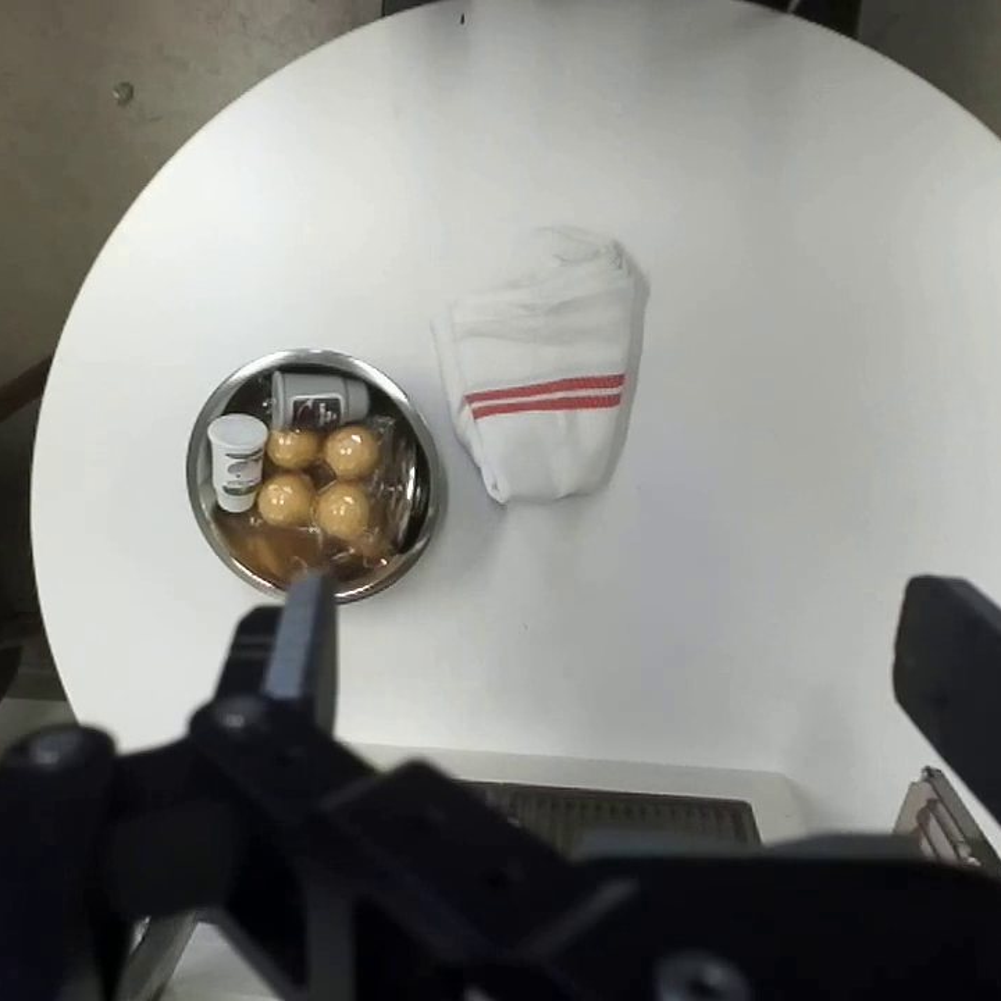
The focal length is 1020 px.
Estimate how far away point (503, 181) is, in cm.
82.1
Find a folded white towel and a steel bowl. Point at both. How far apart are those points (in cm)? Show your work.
Folded white towel: at (548, 334), depth ≈ 81.3 cm
Steel bowl: at (195, 481), depth ≈ 84.3 cm
Gap across the image ≈ 31.1 cm
Depth gap = 84.3 - 81.3 = 3.0 cm
Distance = √(gap across the image² + depth gap²) = √(31.1² + 3.0²) = 31.2 cm
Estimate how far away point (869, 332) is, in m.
0.809
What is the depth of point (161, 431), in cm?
92.5
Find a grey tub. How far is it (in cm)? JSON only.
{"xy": [319, 399], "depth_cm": 80.8}
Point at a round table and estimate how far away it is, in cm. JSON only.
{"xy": [850, 416], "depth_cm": 82.9}
